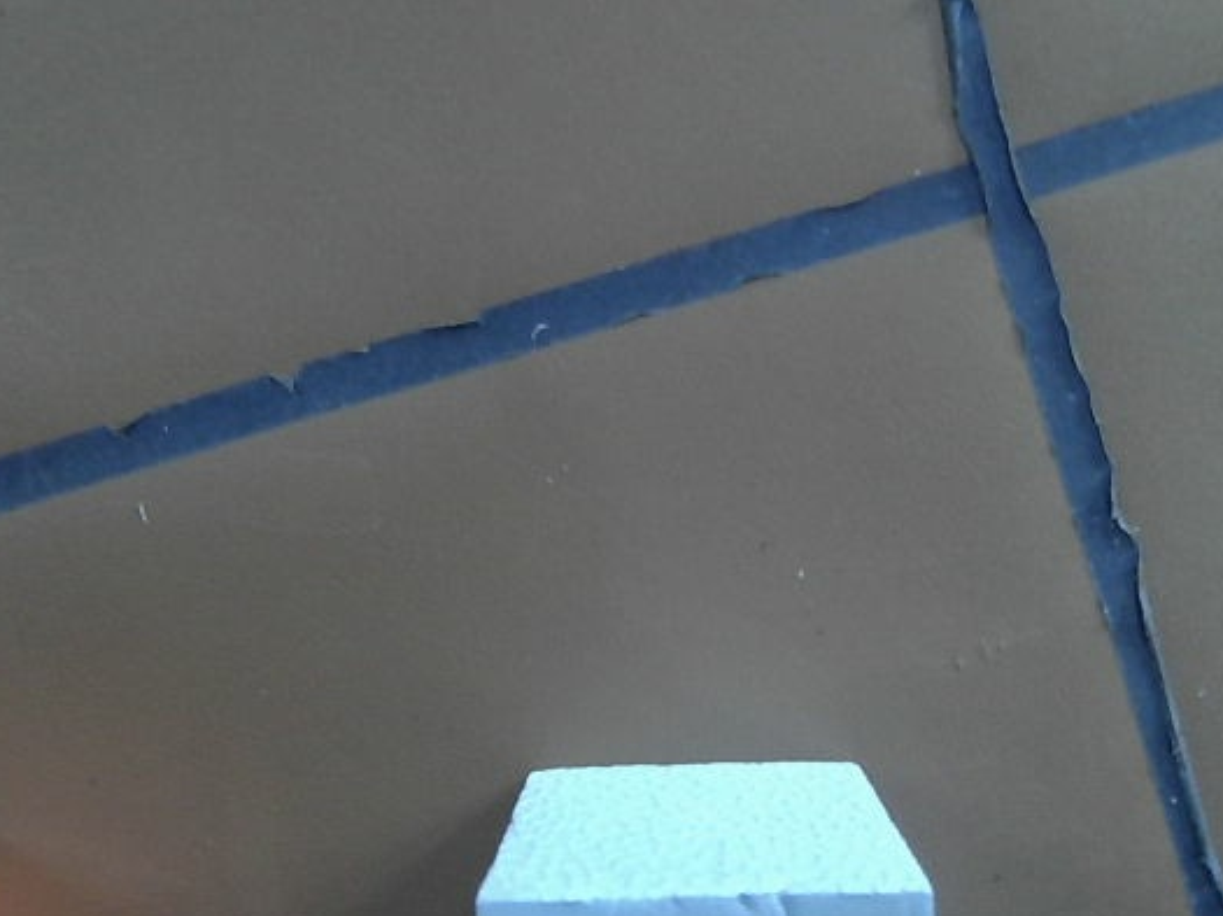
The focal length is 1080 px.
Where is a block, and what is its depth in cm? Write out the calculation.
Pixel: (704, 903)
Endpoints: (476, 902), (935, 902)
Apparent span = 935 - 476 = 459 px
Actual span: about 5.8 cm
Distance from the camera = focal length * actual span / apparent span = 1080 * 5.8 / 459 = 13.6 cm
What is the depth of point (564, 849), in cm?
15.4
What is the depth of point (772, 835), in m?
0.158
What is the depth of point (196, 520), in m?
0.195
